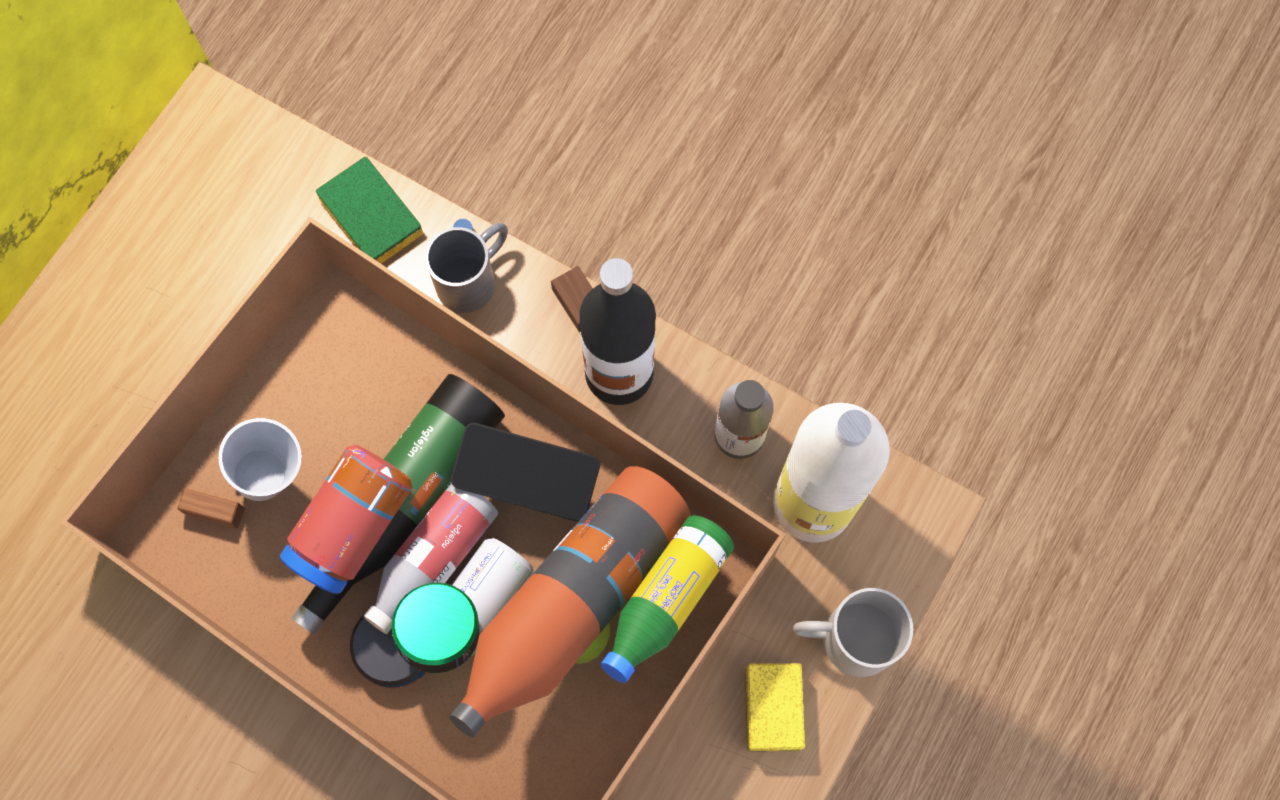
measured depth of the block at (x=571, y=292) (feet): 5
